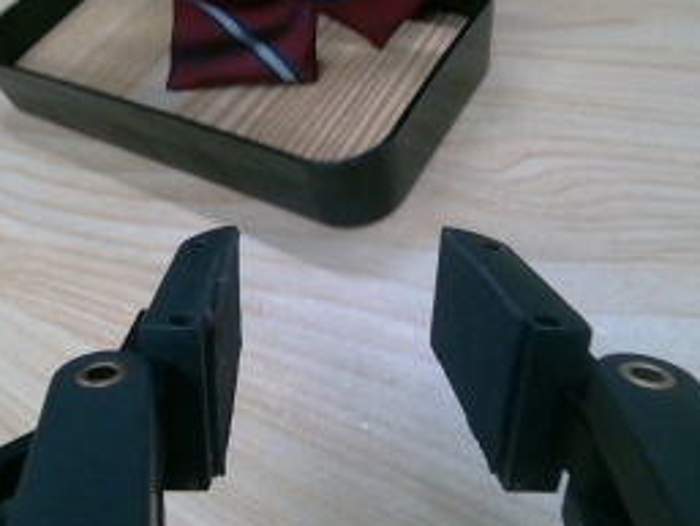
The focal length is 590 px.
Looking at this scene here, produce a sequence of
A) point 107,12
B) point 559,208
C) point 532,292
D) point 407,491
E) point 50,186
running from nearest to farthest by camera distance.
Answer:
point 532,292 < point 407,491 < point 559,208 < point 50,186 < point 107,12

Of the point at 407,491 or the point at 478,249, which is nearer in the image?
the point at 478,249

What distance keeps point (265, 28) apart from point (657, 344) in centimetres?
15.7

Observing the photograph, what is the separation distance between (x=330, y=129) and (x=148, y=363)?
13.8 cm

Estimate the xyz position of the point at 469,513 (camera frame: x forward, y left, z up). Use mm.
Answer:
(136, -26, -56)

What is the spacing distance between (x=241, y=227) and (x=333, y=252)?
34 millimetres

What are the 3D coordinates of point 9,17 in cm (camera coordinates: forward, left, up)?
(24.5, 15.0, 10.8)

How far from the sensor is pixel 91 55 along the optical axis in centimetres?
24.6

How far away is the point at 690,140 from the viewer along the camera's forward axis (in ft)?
0.596

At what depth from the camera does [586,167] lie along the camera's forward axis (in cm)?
18.2

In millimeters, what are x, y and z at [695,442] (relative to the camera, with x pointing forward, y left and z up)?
(62, -34, -18)

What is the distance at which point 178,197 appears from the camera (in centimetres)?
20.3

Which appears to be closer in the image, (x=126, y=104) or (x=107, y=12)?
(x=126, y=104)

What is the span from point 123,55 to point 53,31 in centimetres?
5.3

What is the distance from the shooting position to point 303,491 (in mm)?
143

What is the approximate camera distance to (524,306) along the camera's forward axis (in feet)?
0.261

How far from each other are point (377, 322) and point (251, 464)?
50 millimetres

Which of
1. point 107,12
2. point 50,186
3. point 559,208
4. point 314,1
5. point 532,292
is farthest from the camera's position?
point 107,12

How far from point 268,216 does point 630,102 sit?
0.119 meters

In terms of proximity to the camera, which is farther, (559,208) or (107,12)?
(107,12)

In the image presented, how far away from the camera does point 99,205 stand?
0.208 meters

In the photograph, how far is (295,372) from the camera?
16.0 cm

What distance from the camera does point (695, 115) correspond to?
186 mm
